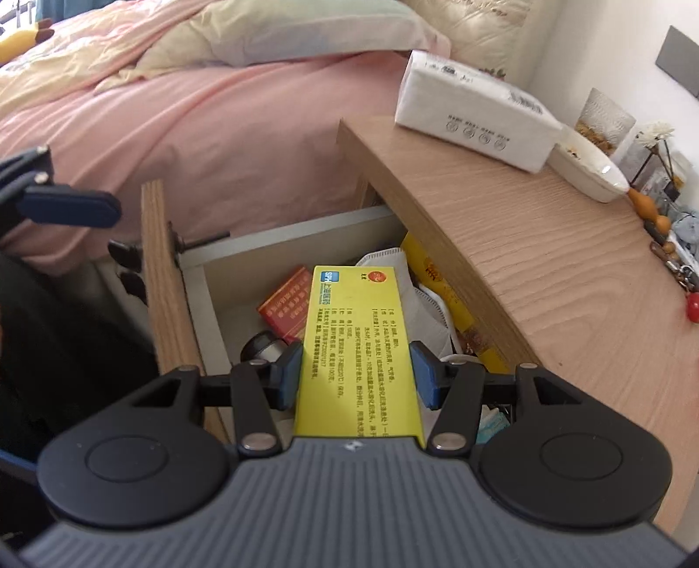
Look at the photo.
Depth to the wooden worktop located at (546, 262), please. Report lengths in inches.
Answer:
Roughly 7.2in.
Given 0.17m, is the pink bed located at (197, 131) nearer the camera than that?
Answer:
No
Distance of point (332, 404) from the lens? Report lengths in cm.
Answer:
Its depth is about 11.9cm.
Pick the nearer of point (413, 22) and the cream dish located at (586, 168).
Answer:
The cream dish located at (586, 168) is closest.
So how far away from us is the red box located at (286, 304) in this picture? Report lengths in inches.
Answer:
That's 10.4in.
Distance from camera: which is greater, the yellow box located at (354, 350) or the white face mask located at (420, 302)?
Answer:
The white face mask is further away.
